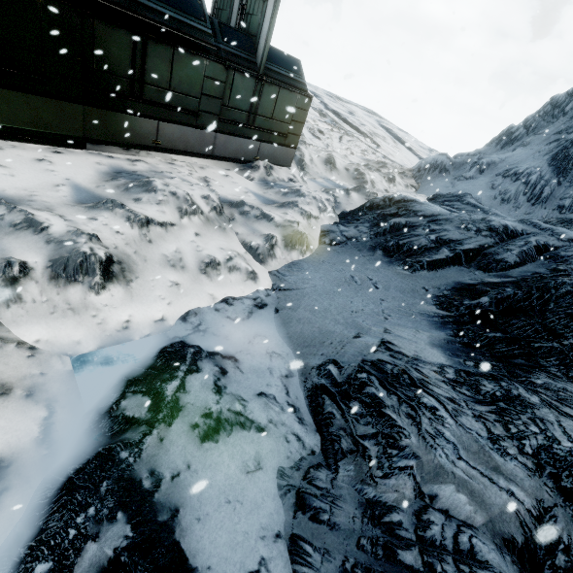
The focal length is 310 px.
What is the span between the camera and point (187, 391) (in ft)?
12.6

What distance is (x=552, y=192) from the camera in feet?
59.6

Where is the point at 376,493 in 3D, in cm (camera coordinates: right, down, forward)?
(95, 220, 336)

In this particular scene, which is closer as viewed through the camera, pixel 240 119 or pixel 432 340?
pixel 432 340

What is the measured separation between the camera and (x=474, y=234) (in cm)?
920

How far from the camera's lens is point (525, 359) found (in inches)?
197

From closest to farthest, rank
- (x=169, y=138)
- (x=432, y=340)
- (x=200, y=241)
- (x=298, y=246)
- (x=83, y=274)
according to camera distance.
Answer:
(x=83, y=274), (x=432, y=340), (x=200, y=241), (x=298, y=246), (x=169, y=138)

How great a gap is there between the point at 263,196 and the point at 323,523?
842 centimetres

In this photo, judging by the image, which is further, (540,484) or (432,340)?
(432,340)

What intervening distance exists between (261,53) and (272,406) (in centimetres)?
1020

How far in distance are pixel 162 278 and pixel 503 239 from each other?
30.5ft

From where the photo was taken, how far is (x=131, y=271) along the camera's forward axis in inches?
202

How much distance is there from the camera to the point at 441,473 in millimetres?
3311

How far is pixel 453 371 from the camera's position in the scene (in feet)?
15.7

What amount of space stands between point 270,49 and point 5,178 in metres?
8.78

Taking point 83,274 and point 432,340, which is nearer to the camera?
point 83,274

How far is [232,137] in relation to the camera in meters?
9.99

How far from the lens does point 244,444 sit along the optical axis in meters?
3.76

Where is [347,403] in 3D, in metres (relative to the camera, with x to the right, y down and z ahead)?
(0.84, 1.63, 4.38)

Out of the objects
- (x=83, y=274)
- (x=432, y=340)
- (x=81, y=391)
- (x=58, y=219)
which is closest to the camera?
(x=81, y=391)

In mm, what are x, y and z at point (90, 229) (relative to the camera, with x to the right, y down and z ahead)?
(-3198, -929, 4989)

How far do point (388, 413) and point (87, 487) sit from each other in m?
3.26

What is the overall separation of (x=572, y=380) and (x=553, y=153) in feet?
68.0
